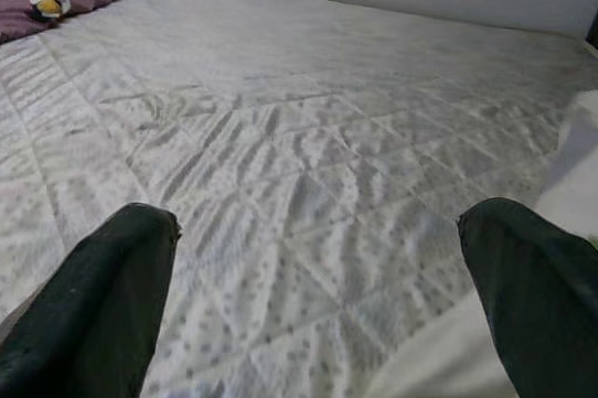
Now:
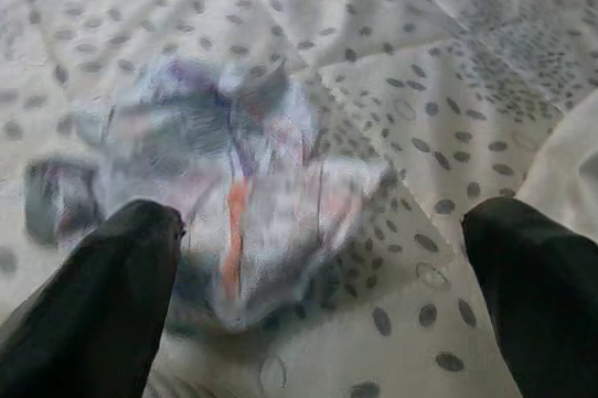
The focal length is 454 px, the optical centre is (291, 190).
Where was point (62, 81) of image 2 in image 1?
hidden
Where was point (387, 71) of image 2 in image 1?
[288, 347]
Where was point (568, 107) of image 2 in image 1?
[395, 354]
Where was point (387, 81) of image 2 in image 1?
[287, 354]
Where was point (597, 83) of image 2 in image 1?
[412, 335]
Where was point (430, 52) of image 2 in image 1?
[315, 327]
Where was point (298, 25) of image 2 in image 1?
[239, 322]
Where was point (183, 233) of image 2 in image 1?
out of view
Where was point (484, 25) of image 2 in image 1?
[351, 300]
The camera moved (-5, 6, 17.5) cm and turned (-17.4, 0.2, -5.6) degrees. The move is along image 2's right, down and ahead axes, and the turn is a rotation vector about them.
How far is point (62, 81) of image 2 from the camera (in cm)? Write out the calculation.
Same point in image 1: hidden, so can't triangulate
Depth by eye ≈ 15.7 cm
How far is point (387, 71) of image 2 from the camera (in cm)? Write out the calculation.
Same point in image 1: (288, 347)
Lens distortion: small
With the camera's turn undone = (288, 347) rotated by (17.4, -0.2, 5.6) degrees = (279, 202)
Parallax in y = 202 - 71 = 131 px
Pixels from centre = 202 - 190 = 12 px
Depth = (focal length × move down - pixels from centre × move ahead) / parallax = (454 × 6 - 12 × 17.5) / 131 = (2724 - 210) / 131 = 2514 / 131 = 19.2 cm
